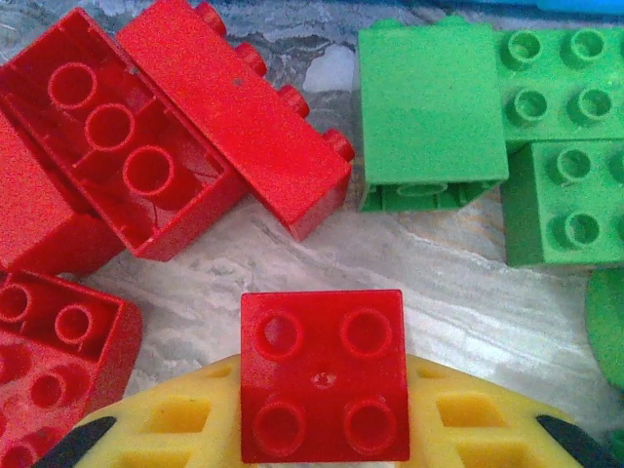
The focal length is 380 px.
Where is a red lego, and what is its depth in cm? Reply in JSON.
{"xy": [324, 382], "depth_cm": 7.3}
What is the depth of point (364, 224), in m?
0.114
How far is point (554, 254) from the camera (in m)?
0.094
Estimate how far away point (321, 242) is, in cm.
11.4
